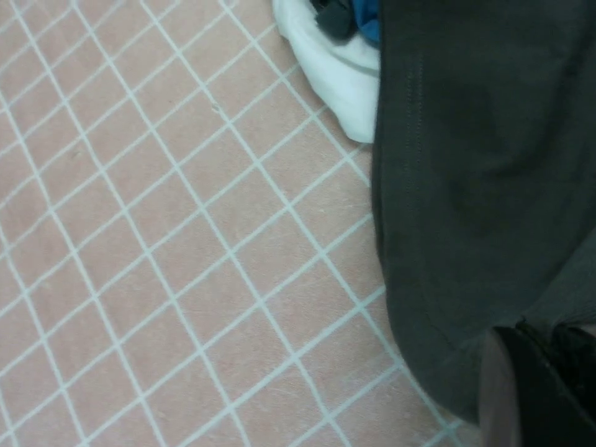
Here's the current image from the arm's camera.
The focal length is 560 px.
- the point at (375, 162) depth value: 0.329 meters.
- the point at (434, 213) / the point at (66, 67) distance: 0.330 meters.
- depth to the point at (66, 67): 0.465 meters.
